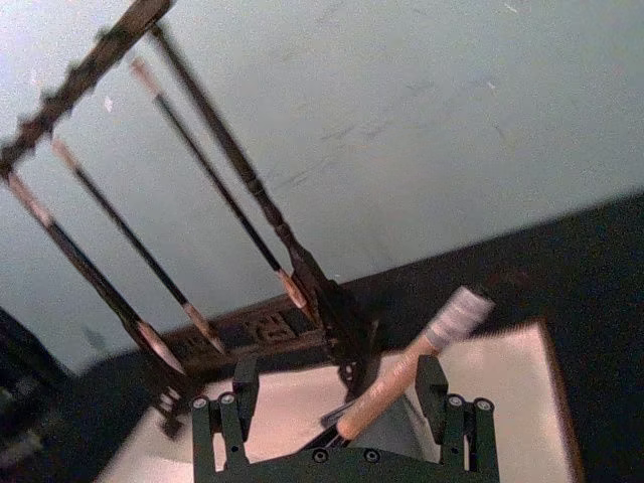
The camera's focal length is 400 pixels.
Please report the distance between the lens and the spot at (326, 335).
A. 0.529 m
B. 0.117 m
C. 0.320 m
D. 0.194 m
C
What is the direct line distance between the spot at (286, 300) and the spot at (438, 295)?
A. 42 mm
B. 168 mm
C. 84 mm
B
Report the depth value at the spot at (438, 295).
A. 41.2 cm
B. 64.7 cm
A
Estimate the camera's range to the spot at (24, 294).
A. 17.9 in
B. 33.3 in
B
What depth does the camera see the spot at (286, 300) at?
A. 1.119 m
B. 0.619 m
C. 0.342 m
C
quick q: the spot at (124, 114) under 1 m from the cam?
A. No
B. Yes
B
